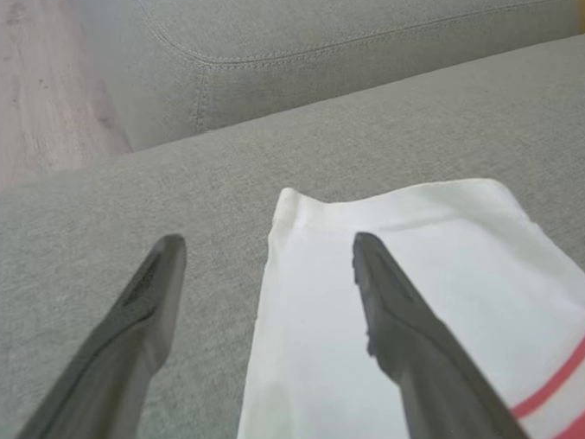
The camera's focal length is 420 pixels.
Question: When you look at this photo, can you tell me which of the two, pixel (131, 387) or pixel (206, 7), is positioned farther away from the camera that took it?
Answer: Pixel (206, 7).

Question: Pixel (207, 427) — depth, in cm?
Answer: Approx. 12.9cm.

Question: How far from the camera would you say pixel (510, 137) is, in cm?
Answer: Approx. 24.1cm.

